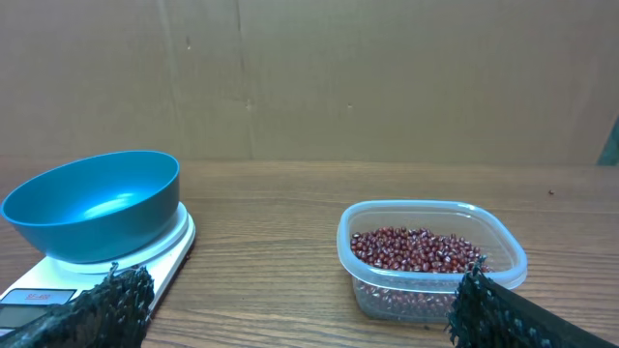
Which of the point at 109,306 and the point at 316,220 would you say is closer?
the point at 109,306

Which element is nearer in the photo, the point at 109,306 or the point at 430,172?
the point at 109,306

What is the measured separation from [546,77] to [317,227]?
18.74 inches

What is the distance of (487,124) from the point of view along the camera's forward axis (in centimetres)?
57.8

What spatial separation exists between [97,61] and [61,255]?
1.439 ft

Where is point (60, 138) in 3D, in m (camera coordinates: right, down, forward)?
(-0.526, -0.072, 0.664)

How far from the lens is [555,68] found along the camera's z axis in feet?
1.733

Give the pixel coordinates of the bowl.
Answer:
(95,209)

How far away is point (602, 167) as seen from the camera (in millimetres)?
579

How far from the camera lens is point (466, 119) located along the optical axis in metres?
0.578

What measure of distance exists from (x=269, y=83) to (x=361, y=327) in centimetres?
43.8

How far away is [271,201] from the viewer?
49.5cm

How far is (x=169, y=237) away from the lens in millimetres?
354

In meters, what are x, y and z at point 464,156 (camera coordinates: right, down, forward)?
(0.307, -0.032, 0.609)

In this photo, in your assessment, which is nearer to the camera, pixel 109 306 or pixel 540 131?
pixel 109 306

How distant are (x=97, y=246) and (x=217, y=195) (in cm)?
22.8

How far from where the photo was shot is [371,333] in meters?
0.282

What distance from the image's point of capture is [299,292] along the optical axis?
0.328 metres
